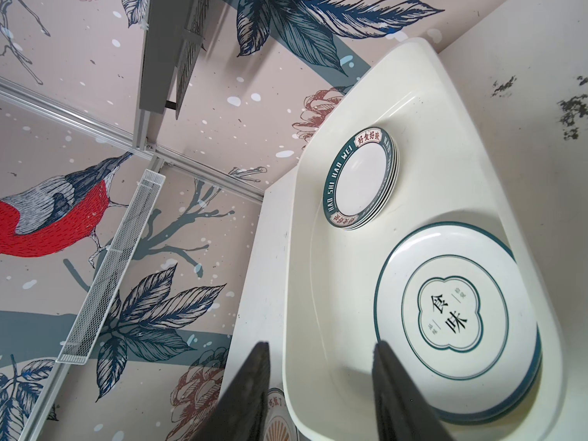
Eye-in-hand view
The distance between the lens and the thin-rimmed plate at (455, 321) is 278 millimeters.
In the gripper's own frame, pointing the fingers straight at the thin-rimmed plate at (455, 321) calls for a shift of 145 millimeters to the right and 142 millimeters down.
